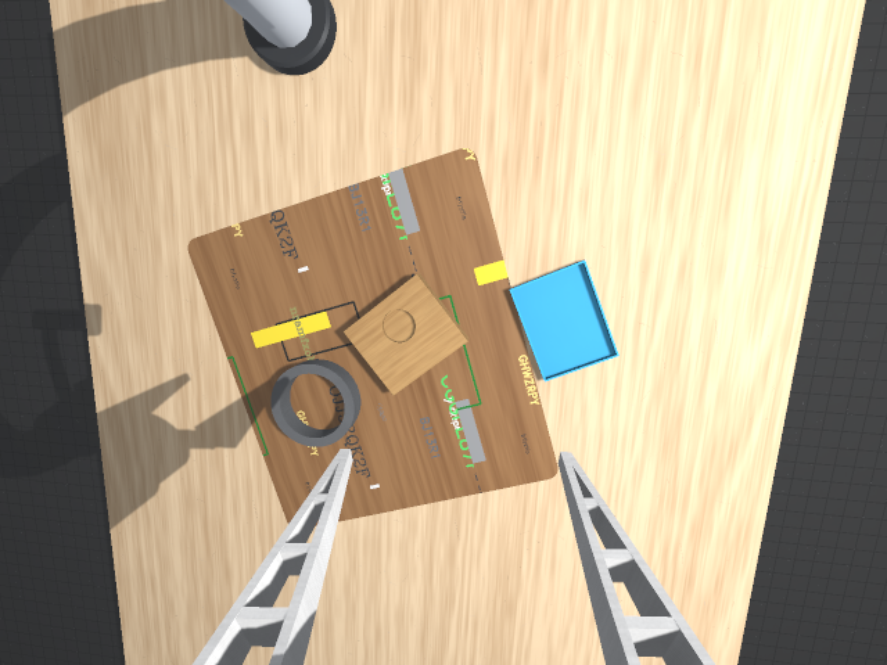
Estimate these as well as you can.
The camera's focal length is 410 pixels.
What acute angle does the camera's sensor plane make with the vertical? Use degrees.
78°.
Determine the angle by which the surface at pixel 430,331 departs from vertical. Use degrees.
90°.
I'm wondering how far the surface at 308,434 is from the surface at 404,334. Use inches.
7 inches.
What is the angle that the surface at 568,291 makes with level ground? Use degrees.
0°.
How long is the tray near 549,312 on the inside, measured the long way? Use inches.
4 inches.
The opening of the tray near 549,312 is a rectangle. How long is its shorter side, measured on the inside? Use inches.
3 inches.
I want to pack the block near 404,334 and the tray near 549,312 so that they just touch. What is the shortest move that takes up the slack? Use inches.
2 inches.
